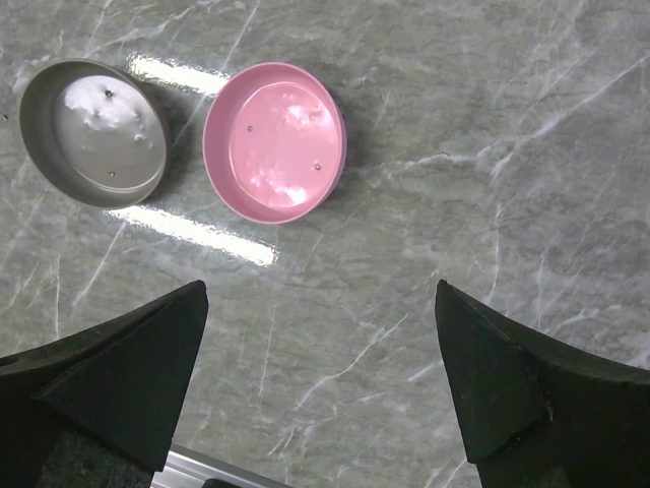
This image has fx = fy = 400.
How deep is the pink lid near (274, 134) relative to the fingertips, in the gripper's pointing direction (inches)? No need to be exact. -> 7
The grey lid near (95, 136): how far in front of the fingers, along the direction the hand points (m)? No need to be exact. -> 0.19
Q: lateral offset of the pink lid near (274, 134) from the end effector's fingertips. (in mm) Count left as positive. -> 40
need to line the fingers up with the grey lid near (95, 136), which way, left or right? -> left
